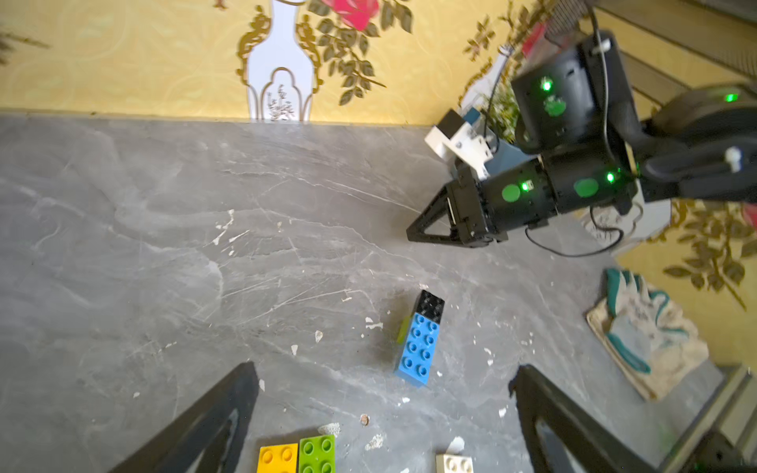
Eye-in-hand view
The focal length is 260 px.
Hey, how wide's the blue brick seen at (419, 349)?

3.3 cm.

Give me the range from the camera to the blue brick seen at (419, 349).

28.1 cm.

